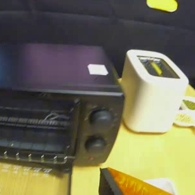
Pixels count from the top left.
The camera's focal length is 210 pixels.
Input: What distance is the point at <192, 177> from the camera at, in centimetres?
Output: around 38.7 centimetres
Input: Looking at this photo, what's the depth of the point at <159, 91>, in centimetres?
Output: around 45.0 centimetres
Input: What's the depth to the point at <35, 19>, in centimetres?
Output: around 71.8 centimetres
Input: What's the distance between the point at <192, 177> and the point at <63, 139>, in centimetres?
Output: around 29.8 centimetres
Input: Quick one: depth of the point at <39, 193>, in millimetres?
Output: around 319 millimetres
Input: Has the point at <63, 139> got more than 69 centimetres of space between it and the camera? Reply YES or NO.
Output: NO
